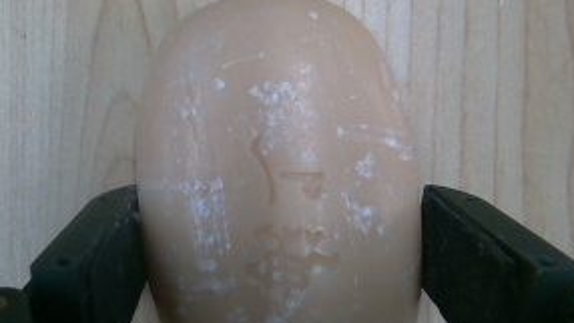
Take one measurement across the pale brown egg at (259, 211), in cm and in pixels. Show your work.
Real size ≈ 5.0 cm
Endpoints: (144, 224), (417, 194)
Size in pixels = √((417 - 144)² + (224 - 194)²) = 275 px
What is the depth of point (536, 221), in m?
0.109
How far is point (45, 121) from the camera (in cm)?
10.6
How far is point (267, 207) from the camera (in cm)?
7.1
